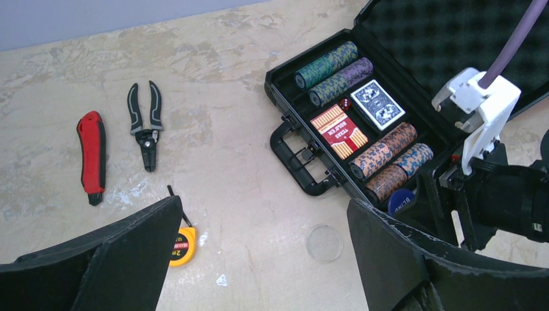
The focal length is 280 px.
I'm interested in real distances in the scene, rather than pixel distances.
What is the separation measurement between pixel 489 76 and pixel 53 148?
60.5 cm

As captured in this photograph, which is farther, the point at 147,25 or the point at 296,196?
the point at 147,25

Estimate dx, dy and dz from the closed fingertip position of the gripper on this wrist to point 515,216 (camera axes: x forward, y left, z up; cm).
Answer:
(6.9, -19.4, -2.2)

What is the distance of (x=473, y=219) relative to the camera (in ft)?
0.793

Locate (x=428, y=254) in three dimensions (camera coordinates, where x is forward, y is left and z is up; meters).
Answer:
(0.075, -0.041, -0.026)

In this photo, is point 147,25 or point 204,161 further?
point 147,25

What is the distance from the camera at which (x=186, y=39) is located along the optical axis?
573 millimetres

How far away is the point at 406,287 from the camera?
82 millimetres

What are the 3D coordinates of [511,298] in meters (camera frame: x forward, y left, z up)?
(0.049, -0.041, -0.025)

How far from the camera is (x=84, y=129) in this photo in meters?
0.467

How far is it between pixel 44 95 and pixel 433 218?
644 mm

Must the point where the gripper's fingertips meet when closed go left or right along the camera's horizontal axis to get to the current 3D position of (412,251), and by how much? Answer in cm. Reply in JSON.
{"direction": "right", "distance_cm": 4.6}

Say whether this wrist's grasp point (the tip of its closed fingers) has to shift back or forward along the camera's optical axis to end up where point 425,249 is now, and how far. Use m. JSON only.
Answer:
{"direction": "back", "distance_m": 0.068}

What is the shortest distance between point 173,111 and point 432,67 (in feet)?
1.584

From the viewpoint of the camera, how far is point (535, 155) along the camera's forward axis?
1.835 feet

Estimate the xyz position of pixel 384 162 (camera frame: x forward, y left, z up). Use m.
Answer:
(0.481, -0.183, -0.011)

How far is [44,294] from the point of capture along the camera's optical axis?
2.39 inches

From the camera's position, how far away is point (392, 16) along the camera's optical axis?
52.3 centimetres

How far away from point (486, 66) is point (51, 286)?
590mm

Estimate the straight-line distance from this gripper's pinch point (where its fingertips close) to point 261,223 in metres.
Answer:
0.329

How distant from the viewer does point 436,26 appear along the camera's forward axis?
1.599 ft

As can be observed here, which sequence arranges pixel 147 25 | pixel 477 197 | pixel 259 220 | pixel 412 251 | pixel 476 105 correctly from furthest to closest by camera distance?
pixel 147 25, pixel 259 220, pixel 477 197, pixel 476 105, pixel 412 251

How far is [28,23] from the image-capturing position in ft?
1.636

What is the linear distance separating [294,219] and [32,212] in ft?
1.371

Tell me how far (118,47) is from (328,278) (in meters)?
0.582

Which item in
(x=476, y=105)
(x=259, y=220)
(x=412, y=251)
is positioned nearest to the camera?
(x=412, y=251)
